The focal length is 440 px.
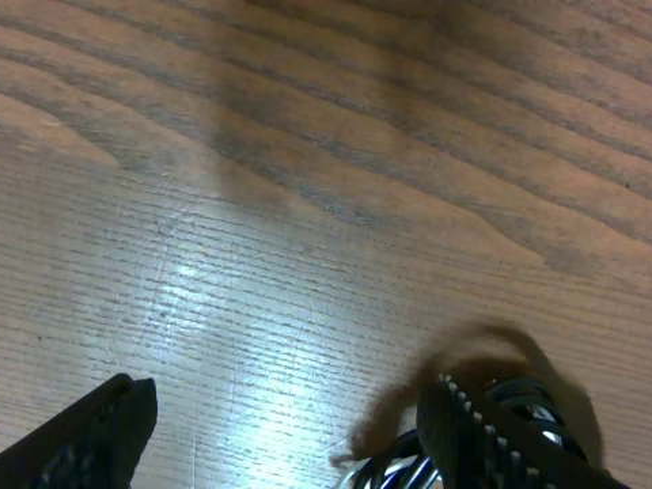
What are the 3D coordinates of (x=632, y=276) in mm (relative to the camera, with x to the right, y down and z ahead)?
(119, 12, 180)

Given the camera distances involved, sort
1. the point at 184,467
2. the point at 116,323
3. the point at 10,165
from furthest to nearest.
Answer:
1. the point at 184,467
2. the point at 116,323
3. the point at 10,165

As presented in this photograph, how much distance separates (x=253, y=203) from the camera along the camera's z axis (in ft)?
0.517

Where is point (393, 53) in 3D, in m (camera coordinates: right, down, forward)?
(0.022, -0.063, 0.147)

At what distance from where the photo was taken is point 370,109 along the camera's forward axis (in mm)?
152

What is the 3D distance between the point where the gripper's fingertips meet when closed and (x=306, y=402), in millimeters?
96

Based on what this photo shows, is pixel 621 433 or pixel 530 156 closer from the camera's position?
pixel 530 156

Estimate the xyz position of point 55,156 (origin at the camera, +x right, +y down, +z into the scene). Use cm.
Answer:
(-9.4, -3.1, 14.6)

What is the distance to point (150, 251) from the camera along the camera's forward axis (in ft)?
0.522

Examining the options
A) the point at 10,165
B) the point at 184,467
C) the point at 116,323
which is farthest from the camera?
the point at 184,467

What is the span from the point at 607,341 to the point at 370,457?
0.361 ft

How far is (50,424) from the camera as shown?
65 mm

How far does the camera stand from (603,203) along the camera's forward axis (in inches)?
6.70

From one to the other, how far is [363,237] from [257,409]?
0.281ft

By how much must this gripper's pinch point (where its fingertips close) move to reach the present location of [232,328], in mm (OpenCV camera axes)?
(-28, -1, 77)

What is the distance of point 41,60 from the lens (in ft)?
0.448

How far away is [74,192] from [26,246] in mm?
29

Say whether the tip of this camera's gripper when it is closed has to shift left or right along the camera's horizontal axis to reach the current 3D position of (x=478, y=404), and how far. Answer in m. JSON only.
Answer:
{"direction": "right", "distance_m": 0.037}

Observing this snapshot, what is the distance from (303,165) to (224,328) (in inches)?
2.77

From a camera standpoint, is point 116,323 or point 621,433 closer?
point 116,323

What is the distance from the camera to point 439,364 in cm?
18.5

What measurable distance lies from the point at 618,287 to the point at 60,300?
8.56 inches

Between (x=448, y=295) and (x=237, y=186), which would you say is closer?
(x=237, y=186)

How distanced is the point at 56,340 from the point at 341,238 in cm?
12.0

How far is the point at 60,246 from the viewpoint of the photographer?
0.155m

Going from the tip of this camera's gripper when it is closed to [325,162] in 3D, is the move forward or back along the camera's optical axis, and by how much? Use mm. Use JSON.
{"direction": "forward", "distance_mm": 61}

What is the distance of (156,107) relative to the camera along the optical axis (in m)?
0.145
